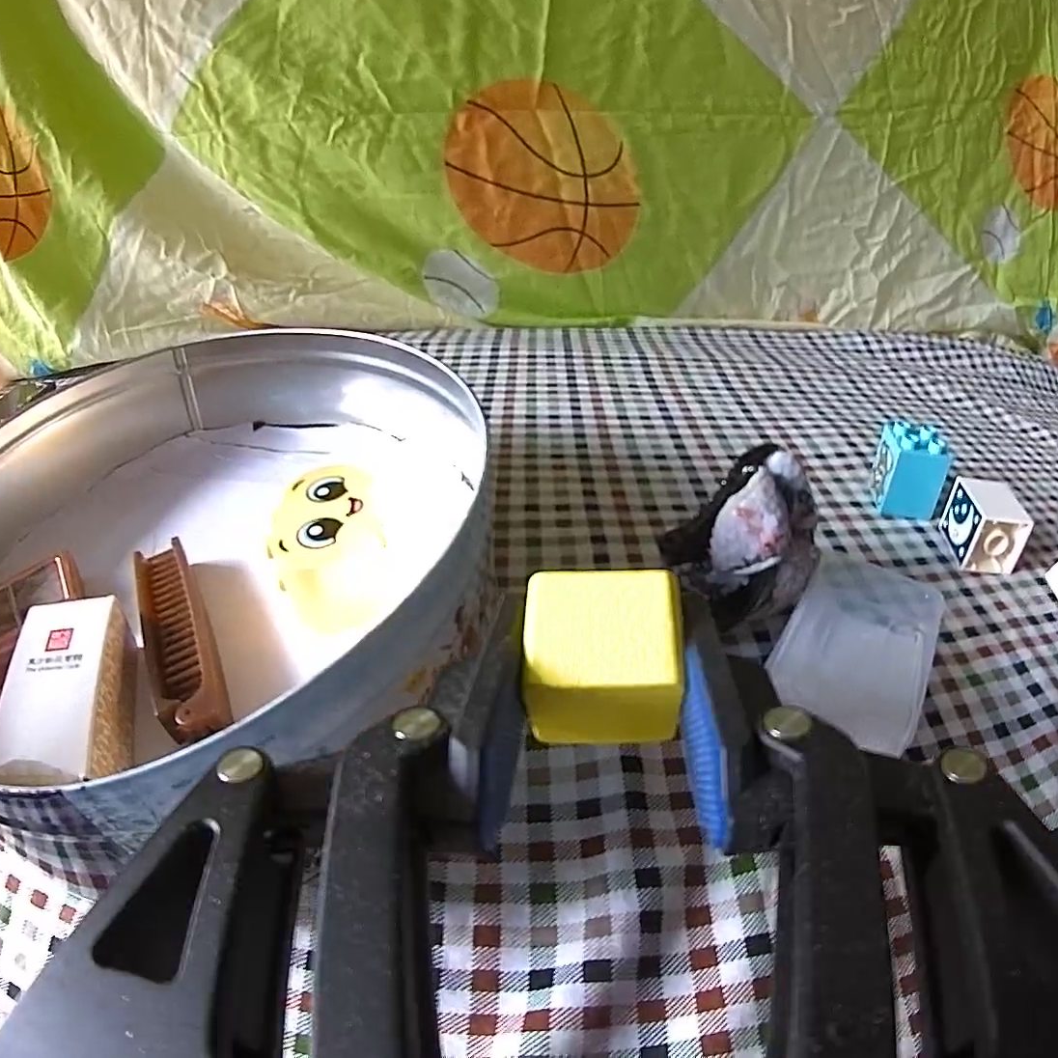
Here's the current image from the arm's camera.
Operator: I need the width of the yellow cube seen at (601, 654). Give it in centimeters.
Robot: 2.8 cm.
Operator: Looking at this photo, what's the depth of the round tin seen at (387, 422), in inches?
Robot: 11.1 in.
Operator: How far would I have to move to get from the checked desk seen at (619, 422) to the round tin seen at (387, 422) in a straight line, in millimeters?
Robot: 140 mm.
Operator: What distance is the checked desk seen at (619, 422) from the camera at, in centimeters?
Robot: 35.7 cm.
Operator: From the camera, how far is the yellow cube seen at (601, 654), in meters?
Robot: 0.100 m.
